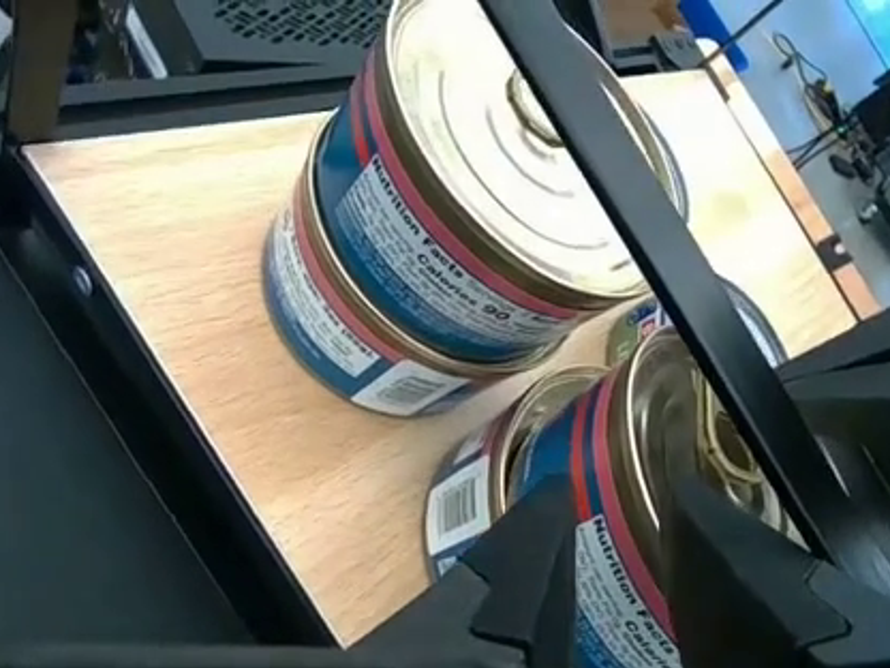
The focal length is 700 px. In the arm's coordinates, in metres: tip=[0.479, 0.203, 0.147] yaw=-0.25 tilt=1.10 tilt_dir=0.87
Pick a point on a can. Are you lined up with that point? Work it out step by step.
Can: at (480, 247)
Where the gripper would land if lowered straight down: (348, 628)
Offset right in the image ~ -0.020 m, ignoring height (the point only appears right of the landing spot because of the viewpoint)
Offset up in the image ~ 0.054 m
Image right, in the arm's axes = (cos(yaw), sin(yaw)) = (cos(-0.25), sin(-0.25)) = (0.969, -0.247)
Image up, in the arm's axes = (-sin(yaw), cos(yaw)) = (0.247, 0.969)
Move = offset right * image right + offset up * image up = -0.020 * (0.969, -0.247) + 0.054 * (0.247, 0.969) = (-0.006, 0.057) m
Goal = tip + move = (0.479, 0.203) + (-0.006, 0.057) = (0.473, 0.260) m
Distance to move = sqrt((-0.006)**2 + 0.057**2) = 0.057 m
Lined up (within 0.02 m)? 0.057 >= 0.02, so no
